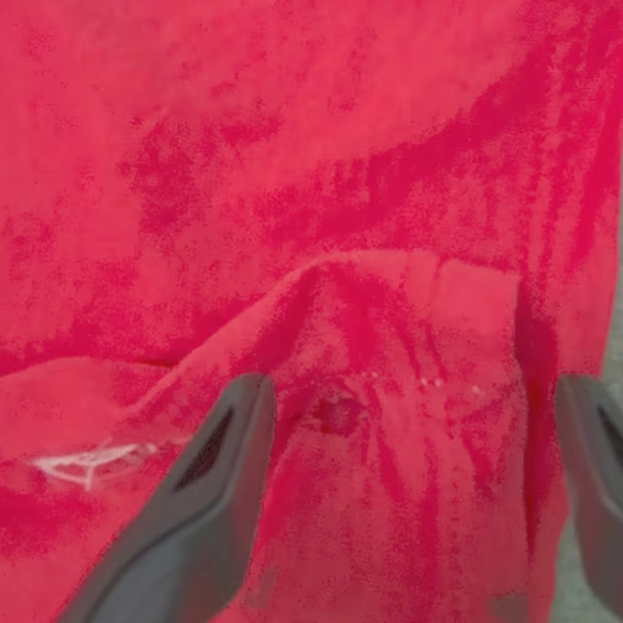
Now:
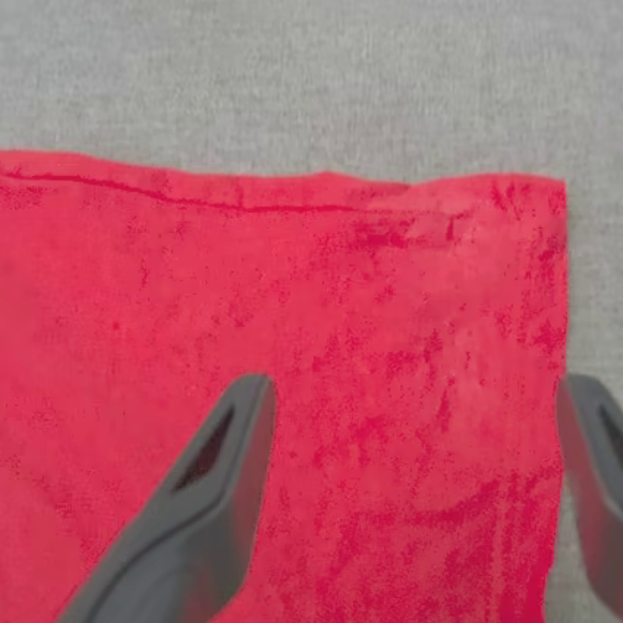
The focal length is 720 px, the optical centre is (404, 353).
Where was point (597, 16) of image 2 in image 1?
out of view
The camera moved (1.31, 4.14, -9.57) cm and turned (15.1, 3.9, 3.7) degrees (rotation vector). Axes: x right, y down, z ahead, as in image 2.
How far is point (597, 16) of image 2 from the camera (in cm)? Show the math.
Match in image 1: out of view, so can't triangulate
Depth ≈ 27.9 cm
